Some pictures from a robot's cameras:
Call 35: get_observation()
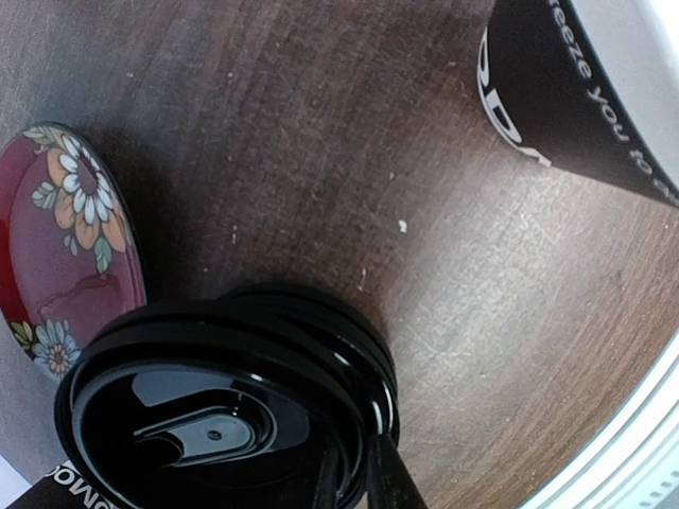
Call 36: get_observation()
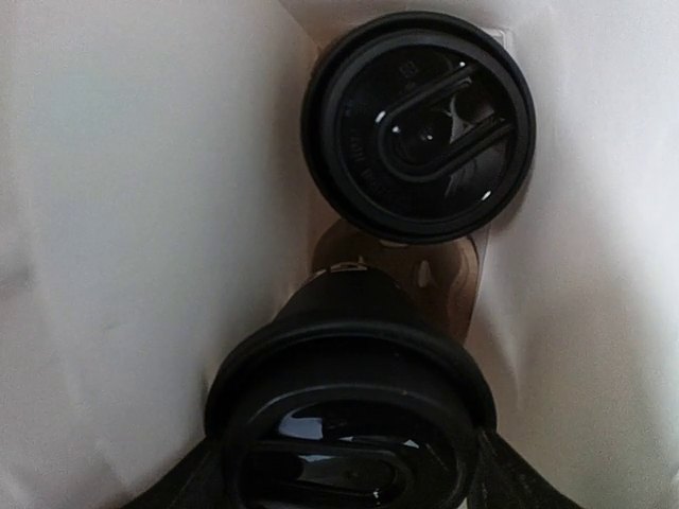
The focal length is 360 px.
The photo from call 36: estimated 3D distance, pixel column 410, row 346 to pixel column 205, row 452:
6 centimetres
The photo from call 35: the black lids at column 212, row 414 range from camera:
10 centimetres
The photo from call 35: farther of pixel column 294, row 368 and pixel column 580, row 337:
pixel column 580, row 337
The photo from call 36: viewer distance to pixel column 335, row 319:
9 centimetres
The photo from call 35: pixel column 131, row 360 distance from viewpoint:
7 centimetres
